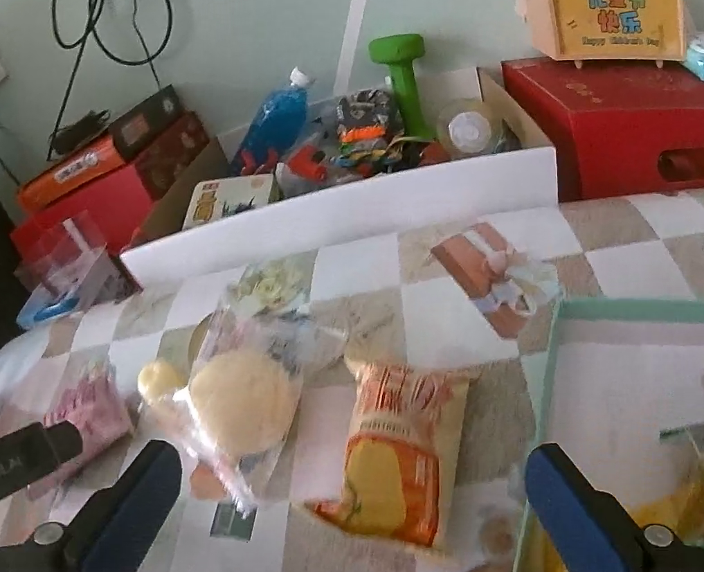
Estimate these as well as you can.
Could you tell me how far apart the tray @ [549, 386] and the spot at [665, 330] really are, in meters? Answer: Around 0.077 m.
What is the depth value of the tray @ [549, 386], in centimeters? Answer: I'd say 17.3 cm.
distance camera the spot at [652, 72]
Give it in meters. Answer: Somewhere near 0.383 m.
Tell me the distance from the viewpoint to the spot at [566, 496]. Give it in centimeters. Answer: Roughly 7.8 cm from the viewpoint.
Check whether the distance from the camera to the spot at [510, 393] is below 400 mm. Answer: Yes
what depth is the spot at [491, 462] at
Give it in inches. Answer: It's 6.8 in away.
